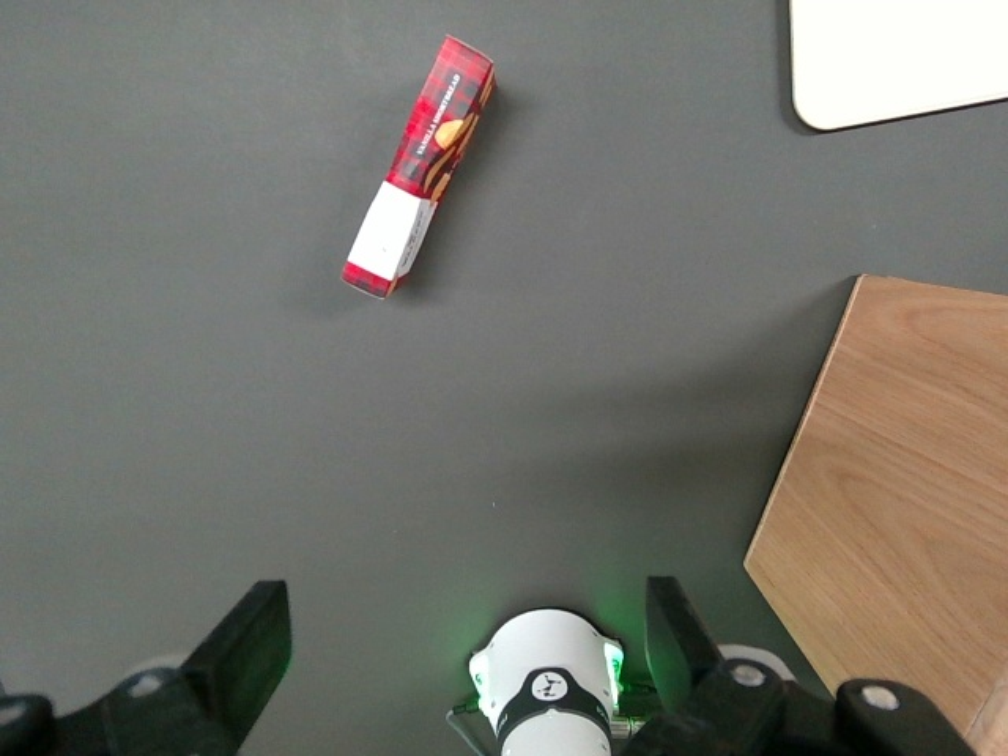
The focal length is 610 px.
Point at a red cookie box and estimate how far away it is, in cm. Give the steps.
Position in the image: (421, 169)
Endpoints: (367, 291), (474, 50)
Span in pixels = √((474 − 367)² + (291 − 50)²) = 264 px
Physical span ≈ 21.0 cm
Depth = focal length × physical span ÷ span in pixels = 610 × 21.0 ÷ 264 = 48.5 cm
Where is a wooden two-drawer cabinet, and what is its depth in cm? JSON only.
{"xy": [898, 522], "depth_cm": 47.5}
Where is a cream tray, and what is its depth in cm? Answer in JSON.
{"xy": [898, 63], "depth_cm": 55.8}
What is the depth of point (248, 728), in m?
0.124
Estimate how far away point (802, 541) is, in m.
0.591
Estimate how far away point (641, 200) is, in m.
0.594
